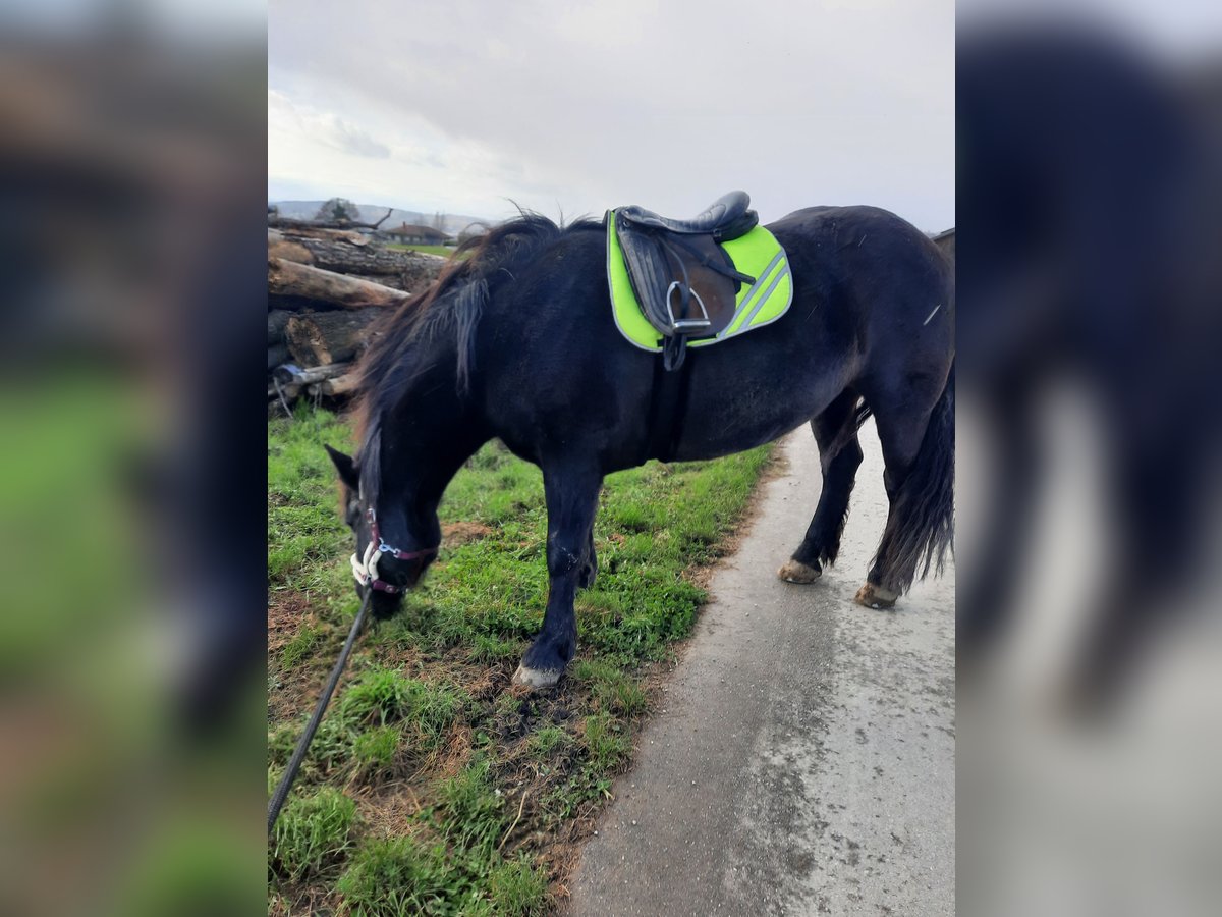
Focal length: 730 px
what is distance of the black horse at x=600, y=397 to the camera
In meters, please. Approximately 2.001 meters.
